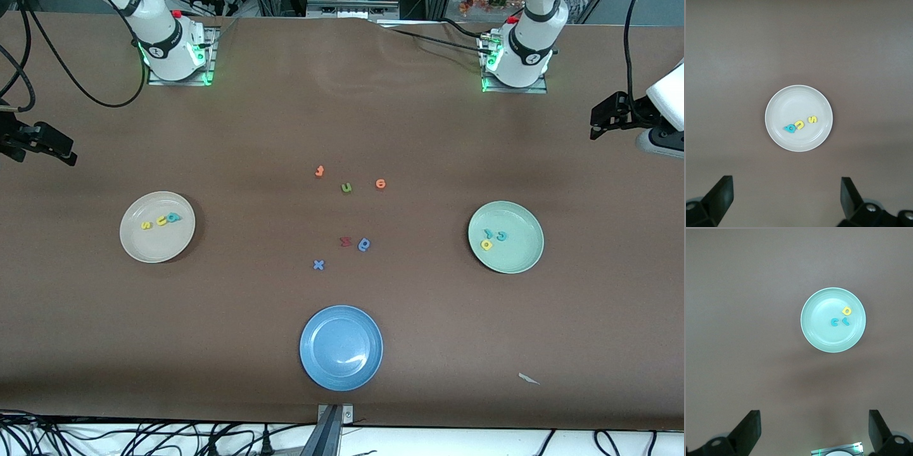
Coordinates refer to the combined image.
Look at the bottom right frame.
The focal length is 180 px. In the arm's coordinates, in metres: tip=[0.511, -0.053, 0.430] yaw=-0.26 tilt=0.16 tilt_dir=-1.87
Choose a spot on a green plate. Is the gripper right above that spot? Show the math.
Green plate: at (821, 323)
Where the gripper would land: (824, 330)
Gap right in the image: about -0.010 m
Gap up in the image: about 0.021 m
Image right, in the arm's axes = (cos(yaw), sin(yaw)) = (cos(-0.26), sin(-0.26)) = (0.966, -0.257)
Image up, in the arm's axes = (-sin(yaw), cos(yaw)) = (0.257, 0.966)
Move = gap right * image right + gap up * image up = -0.010 * (0.966, -0.257) + 0.021 * (0.257, 0.966) = (-0.004, 0.023) m
Goal = tip + move = (0.511, -0.053) + (-0.004, 0.023) = (0.507, -0.030) m
Length of the move = sqrt((-0.004)^2 + 0.023^2) = 0.023 m
Lined up (within 0.02 m)? 0.023 >= 0.02, so no
